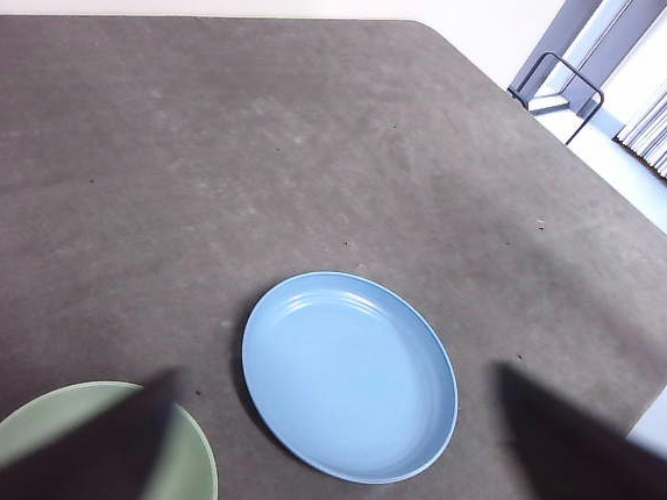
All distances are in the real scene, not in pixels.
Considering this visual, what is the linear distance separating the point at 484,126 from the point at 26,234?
73.8cm

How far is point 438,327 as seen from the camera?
56.5 cm

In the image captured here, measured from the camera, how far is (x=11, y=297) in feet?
1.359

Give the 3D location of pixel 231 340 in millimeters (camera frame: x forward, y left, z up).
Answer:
(459, 89, -78)

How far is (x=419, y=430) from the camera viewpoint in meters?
0.455

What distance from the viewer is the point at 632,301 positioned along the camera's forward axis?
2.420 ft

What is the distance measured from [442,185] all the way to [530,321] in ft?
0.763

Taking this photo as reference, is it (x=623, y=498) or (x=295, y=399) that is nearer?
(x=623, y=498)

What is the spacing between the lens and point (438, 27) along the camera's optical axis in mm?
1197

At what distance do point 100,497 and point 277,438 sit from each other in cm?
34.5

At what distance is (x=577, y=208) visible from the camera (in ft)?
2.811

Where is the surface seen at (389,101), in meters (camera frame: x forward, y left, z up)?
(0.859, -0.091, 0.241)

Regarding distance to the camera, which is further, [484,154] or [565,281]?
[484,154]

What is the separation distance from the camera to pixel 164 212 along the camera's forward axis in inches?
20.86

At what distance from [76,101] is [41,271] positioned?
0.238 meters

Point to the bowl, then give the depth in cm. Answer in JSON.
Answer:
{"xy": [192, 488], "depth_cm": 34.3}

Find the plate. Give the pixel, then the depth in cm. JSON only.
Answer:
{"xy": [348, 322], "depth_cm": 51.3}

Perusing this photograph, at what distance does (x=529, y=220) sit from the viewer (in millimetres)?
778

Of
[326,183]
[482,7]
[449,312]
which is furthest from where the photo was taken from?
[482,7]
